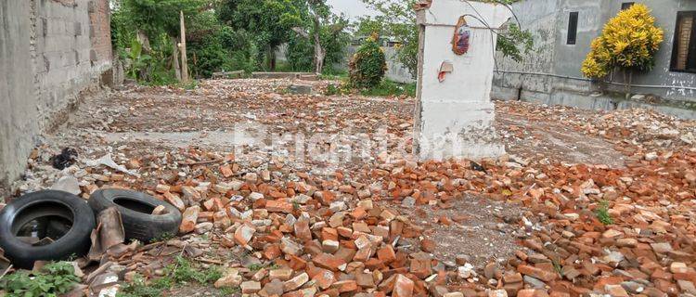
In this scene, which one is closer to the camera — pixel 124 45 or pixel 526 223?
pixel 526 223

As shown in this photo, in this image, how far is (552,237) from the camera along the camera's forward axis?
3.98 m

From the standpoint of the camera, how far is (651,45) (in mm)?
11430

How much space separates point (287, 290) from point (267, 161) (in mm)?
2874

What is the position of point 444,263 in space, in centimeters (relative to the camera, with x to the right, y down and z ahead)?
(68, 81, 351)

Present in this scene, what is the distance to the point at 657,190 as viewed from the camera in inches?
211

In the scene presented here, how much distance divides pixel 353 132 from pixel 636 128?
16.2ft

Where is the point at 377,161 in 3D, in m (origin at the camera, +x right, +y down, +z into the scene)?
(0.36, 0.16, 6.21)

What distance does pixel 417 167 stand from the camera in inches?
237

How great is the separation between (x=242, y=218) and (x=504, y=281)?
6.98 ft

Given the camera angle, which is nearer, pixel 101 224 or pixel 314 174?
pixel 101 224

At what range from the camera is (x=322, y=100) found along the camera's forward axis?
11.7 meters

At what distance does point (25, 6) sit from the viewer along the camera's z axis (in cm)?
543

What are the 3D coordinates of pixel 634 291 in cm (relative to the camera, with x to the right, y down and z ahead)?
(184, 92, 319)

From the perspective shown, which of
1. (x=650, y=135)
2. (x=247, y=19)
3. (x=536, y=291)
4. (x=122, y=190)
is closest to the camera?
(x=536, y=291)

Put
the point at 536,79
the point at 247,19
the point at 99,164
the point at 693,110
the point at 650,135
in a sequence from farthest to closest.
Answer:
the point at 247,19 > the point at 536,79 > the point at 693,110 > the point at 650,135 > the point at 99,164

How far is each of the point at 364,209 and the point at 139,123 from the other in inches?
191

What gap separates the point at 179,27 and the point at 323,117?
1225cm

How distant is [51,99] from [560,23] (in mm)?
13400

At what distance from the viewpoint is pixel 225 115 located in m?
8.93

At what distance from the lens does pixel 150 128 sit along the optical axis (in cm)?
746

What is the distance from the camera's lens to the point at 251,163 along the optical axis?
18.3 feet

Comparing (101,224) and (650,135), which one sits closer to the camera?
(101,224)
